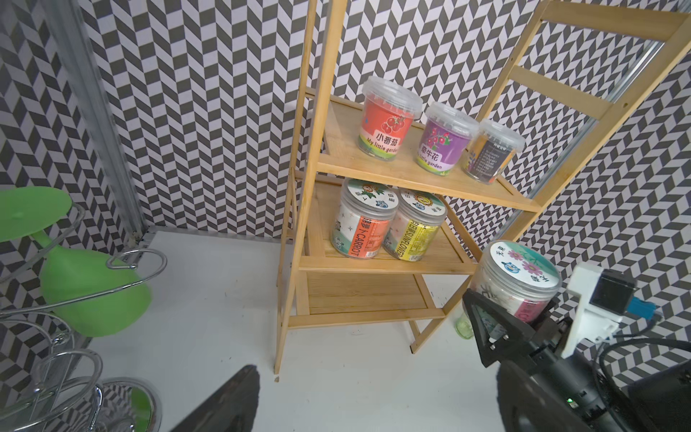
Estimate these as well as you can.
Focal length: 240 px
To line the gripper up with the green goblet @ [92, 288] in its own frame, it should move 12.6 inches left and 3.7 inches down.
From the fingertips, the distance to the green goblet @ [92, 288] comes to 14.6 inches.
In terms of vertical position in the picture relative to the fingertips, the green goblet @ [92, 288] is further up.
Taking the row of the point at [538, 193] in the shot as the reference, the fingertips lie below it.
